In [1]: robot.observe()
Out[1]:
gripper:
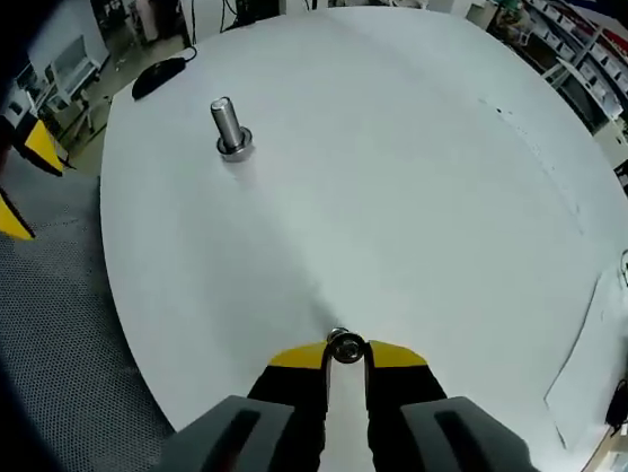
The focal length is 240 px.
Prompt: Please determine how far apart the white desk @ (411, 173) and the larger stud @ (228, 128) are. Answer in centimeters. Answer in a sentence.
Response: Between the white desk @ (411, 173) and the larger stud @ (228, 128), the distance is 17.9 centimeters.

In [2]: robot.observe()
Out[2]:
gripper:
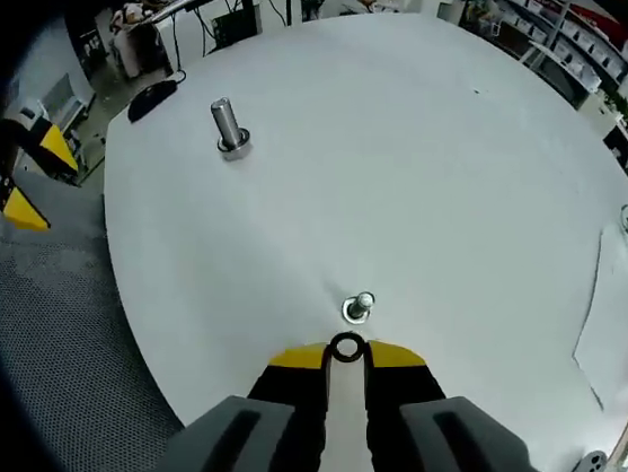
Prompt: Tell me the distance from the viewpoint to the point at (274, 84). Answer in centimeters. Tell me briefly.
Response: The point at (274, 84) sits 30.0 centimeters from the camera.

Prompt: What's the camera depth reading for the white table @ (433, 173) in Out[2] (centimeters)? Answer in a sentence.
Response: Measured from the camera, the white table @ (433, 173) in Out[2] is 21.7 centimeters away.

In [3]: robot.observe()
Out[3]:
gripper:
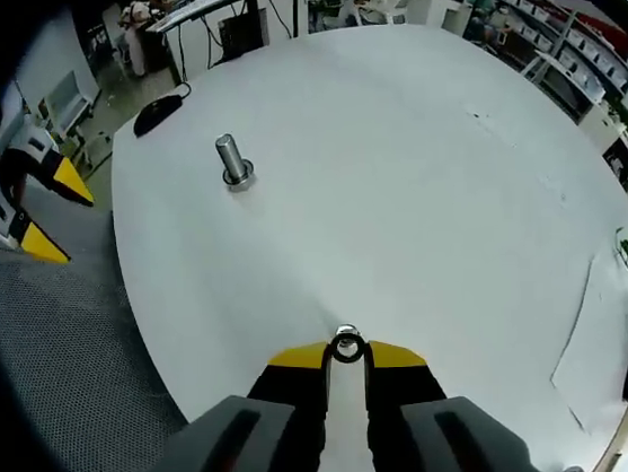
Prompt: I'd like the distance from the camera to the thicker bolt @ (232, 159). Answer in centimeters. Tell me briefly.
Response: The thicker bolt @ (232, 159) sits 22.4 centimeters from the camera.

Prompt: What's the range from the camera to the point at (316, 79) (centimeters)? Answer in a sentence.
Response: The range from the camera to the point at (316, 79) is 35.8 centimeters.

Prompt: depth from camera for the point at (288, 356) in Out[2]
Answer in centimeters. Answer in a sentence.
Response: The range from the camera to the point at (288, 356) in Out[2] is 8.9 centimeters.

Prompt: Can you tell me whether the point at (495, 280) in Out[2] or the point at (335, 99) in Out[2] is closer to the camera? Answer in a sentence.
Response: The point at (495, 280) in Out[2] and the point at (335, 99) in Out[2] differ in depth, and the closer of them is the point at (495, 280) in Out[2].

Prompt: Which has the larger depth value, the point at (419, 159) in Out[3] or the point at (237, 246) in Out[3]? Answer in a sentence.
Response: Of the two, the point at (419, 159) in Out[3] and the point at (237, 246) in Out[3], the farther is the point at (419, 159) in Out[3].

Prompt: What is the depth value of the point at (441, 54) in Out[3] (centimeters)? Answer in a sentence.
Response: The depth at the point at (441, 54) in Out[3] is 44.0 centimeters.

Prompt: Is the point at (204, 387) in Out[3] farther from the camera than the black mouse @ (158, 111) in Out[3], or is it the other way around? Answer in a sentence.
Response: Comparing the black mouse @ (158, 111) in Out[3] and the point at (204, 387) in Out[3], the more distant object is the black mouse @ (158, 111) in Out[3].

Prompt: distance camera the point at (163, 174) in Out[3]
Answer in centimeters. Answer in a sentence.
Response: The camera is separated from the point at (163, 174) in Out[3] by 28.6 centimeters.

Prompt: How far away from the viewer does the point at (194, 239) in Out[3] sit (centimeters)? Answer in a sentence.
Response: The distance between the lens and the point at (194, 239) in Out[3] is 23.9 centimeters.

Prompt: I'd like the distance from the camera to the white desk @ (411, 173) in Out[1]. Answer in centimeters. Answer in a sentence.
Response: From where the picture was taken, the white desk @ (411, 173) in Out[1] is about 21.6 centimeters away.

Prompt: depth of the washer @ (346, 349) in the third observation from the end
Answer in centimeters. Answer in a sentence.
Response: The distance between the camera and the washer @ (346, 349) in the third observation from the end comes out to 11.9 centimeters.

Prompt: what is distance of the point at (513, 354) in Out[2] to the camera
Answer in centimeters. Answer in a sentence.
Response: The point at (513, 354) in Out[2] has a depth from the camera of 13.8 centimeters.

